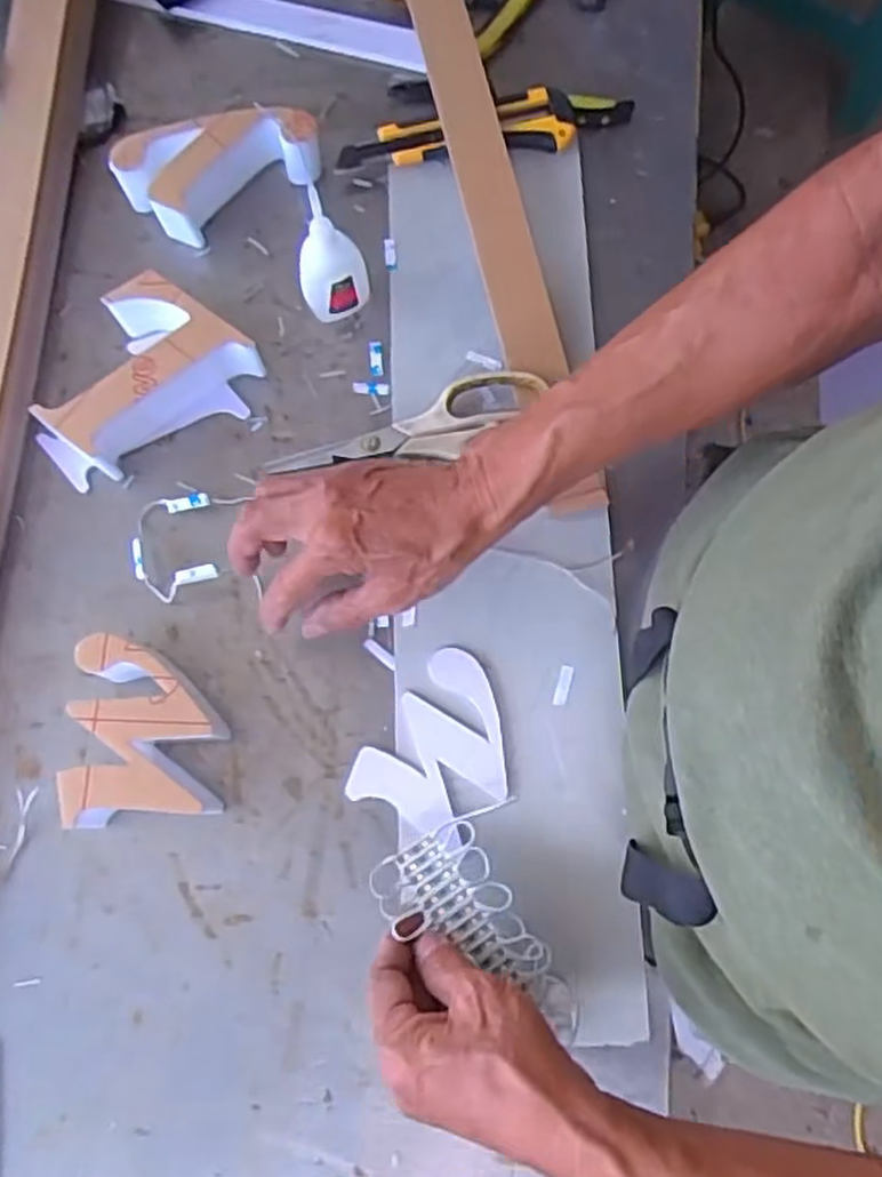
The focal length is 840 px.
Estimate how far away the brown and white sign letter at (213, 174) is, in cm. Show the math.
Opposite edges: (109, 169), (316, 122)
Actual span ≈ 14.8 cm
Apparent span = √((316 - 109)² + (169 - 122)²) = 212 px
Depth = focal length × actual span / apparent span = 840 × 14.8 / 212 = 58.6 cm
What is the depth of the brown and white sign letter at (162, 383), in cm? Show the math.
Opposite edges: (38, 444), (252, 339)
Actual span ≈ 15.6 cm
Apparent span = √((252 - 38)² + (444 - 339)²) = 238 px
Depth = focal length × actual span / apparent span = 840 × 15.6 / 238 = 55.1 cm
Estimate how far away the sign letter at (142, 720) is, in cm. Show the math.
Opposite edges: (102, 633), (102, 827)
Actual span ≈ 11.5 cm
Apparent span = 827 - 633 = 194 px
Depth = focal length × actual span / apparent span = 840 × 11.5 / 194 = 49.8 cm
